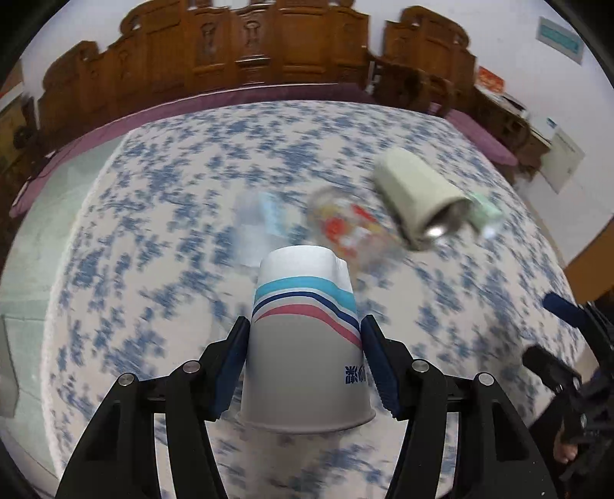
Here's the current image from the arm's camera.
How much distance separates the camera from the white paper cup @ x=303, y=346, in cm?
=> 9.0 cm.
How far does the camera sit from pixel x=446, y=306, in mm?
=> 241 mm.
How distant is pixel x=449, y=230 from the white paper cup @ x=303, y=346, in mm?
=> 280 mm.
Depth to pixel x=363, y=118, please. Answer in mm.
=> 488 mm.
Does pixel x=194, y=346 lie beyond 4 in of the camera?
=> Yep.
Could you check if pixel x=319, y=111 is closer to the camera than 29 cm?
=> Nope.
